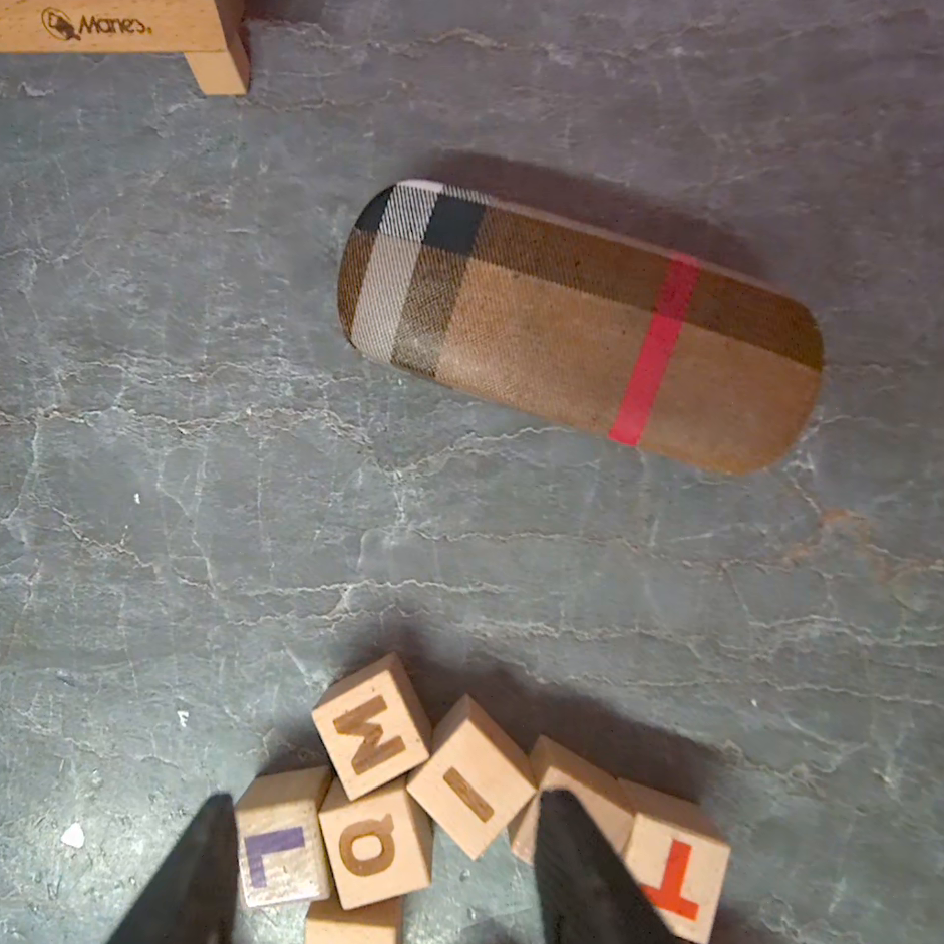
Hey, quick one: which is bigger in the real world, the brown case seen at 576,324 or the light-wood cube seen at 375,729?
the brown case
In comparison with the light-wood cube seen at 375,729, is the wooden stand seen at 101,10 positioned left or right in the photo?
left
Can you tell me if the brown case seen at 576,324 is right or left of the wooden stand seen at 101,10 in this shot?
right
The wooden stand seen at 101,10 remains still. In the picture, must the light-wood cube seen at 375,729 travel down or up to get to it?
up
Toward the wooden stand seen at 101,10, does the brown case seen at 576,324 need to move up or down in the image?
up
